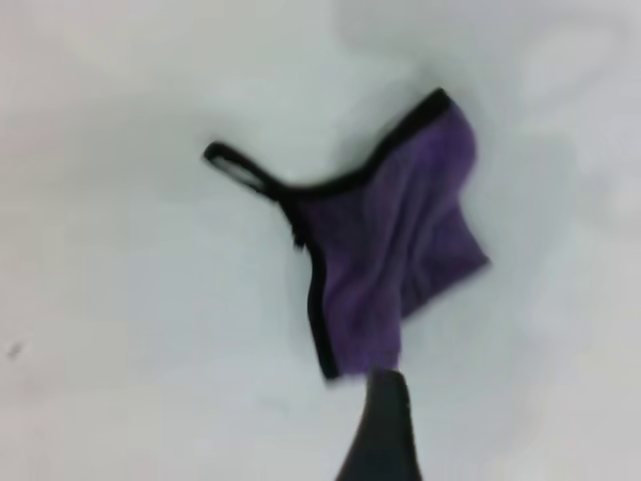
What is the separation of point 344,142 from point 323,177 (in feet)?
0.067

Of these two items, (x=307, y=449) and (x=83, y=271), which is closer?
(x=83, y=271)

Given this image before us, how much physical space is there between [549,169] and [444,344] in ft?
0.353

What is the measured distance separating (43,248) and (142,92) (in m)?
0.099

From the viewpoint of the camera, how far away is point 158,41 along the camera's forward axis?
292 mm

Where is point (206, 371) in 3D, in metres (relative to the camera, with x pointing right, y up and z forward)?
(-0.061, -0.071, 0.343)

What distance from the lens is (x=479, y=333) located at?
33.5cm

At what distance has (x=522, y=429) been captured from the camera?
352mm

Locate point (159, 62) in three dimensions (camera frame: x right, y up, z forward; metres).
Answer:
(-0.075, 0.088, 0.294)

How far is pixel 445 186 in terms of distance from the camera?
11.98 inches

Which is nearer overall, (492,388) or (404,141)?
(404,141)

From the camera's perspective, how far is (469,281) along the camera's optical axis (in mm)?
327

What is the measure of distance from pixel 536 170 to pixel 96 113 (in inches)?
8.69

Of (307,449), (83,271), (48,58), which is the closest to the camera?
(48,58)

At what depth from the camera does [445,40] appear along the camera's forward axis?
29.0 centimetres

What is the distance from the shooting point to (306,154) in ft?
1.008

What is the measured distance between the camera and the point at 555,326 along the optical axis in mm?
334

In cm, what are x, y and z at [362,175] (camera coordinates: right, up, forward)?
(2.3, 3.5, 30.2)

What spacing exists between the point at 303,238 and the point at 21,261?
151 millimetres

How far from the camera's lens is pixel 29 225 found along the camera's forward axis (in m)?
0.320

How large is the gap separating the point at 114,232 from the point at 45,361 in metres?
0.087

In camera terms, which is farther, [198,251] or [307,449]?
[307,449]

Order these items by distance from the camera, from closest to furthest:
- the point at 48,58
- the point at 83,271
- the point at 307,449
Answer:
the point at 48,58 < the point at 83,271 < the point at 307,449
